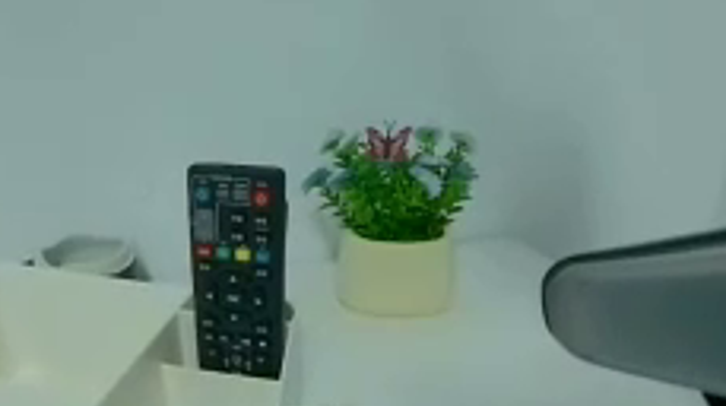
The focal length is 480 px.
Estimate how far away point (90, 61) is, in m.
0.45
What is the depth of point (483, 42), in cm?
56.0
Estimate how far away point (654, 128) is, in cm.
68.5
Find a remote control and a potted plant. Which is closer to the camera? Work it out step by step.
Remote control: at (233, 201), depth: about 23.3 cm
Potted plant: at (394, 185), depth: about 44.9 cm
Compare the depths: 23.3 < 44.9
Closer: remote control
